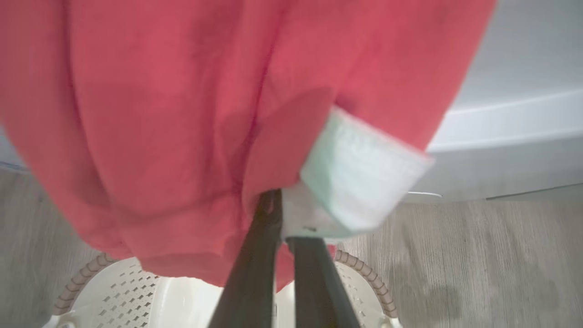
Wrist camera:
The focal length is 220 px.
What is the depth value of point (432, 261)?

36.0 cm.

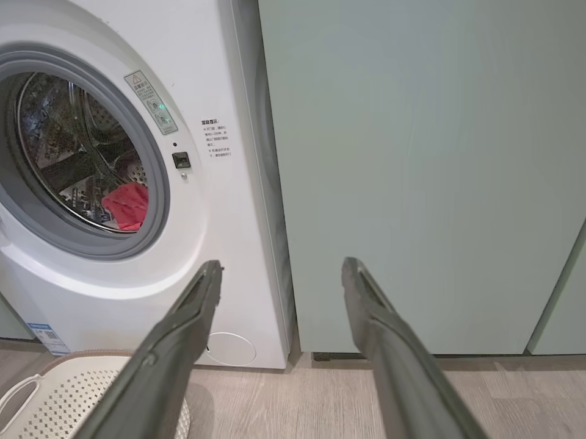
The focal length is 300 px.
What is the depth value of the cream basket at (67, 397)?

54.3 cm.

